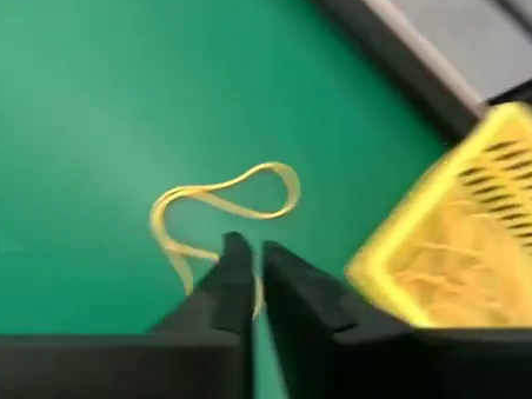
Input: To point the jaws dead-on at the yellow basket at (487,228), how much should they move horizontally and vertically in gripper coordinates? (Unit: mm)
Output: You'd move 143 mm right and 44 mm down.
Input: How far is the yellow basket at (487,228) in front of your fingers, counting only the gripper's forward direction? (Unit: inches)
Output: Roughly 4.1 in ahead of the tips.
